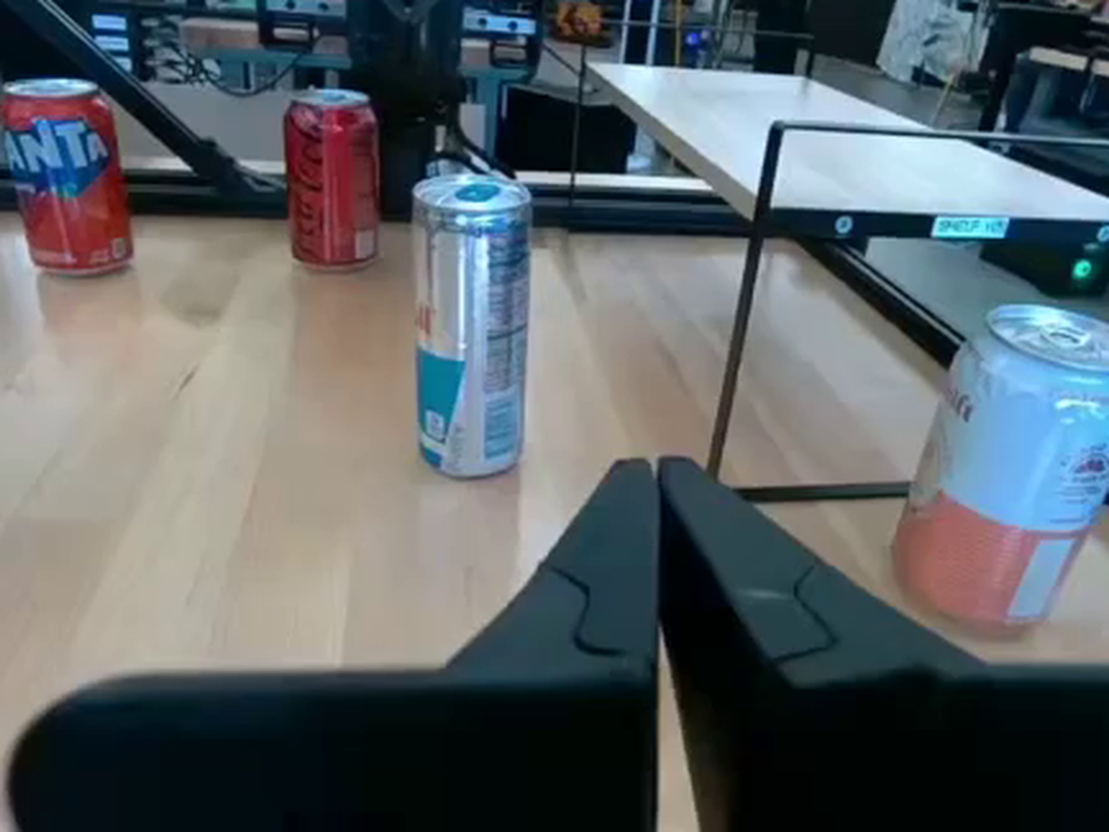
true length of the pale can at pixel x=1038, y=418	12.7 centimeters
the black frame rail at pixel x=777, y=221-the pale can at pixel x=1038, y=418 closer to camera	the pale can
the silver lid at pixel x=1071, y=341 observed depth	29.8 centimeters
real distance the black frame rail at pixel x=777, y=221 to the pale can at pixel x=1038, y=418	12.2 centimeters
